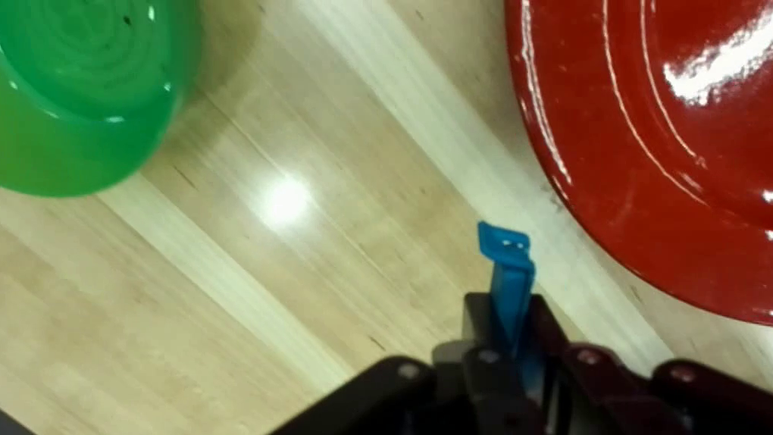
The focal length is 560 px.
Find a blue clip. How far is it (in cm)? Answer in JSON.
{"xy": [506, 245], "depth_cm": 16.0}
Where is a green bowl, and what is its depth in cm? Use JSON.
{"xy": [61, 74], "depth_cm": 23.3}
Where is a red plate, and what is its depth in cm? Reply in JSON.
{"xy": [708, 104], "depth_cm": 20.6}
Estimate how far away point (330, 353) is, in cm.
29.2
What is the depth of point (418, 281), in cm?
26.4
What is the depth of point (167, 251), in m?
0.274
